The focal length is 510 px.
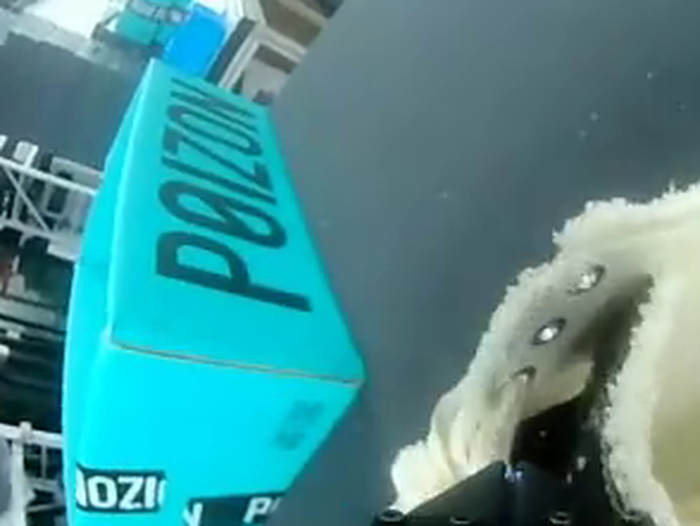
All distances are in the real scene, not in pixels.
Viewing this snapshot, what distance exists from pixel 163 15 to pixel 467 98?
1.615 meters

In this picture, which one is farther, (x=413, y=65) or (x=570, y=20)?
(x=413, y=65)

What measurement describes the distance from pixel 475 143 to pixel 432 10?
15.9 centimetres

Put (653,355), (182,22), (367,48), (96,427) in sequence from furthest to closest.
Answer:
(182,22)
(367,48)
(96,427)
(653,355)

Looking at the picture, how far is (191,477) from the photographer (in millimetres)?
293

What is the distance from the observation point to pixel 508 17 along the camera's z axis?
0.286 meters

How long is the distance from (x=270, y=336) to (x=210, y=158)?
184 mm

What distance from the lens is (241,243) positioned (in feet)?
1.076

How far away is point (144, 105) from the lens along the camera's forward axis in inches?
15.39

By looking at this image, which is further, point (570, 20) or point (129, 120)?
point (129, 120)

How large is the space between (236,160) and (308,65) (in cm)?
17.0

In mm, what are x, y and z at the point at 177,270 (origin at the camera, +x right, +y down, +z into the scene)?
(-98, 3, 270)

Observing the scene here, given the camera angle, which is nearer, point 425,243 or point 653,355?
point 653,355

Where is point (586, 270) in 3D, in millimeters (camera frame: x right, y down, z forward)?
(49, 1, 98)

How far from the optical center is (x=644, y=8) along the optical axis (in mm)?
204

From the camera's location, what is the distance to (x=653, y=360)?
96 millimetres

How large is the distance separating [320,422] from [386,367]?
58 millimetres

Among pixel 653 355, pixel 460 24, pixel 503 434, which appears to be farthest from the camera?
pixel 460 24

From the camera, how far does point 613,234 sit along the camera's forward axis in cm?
9.4

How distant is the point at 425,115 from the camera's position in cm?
32.2

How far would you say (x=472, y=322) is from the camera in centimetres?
24.1

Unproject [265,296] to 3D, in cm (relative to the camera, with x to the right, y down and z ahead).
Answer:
(-5.2, 1.9, 30.1)
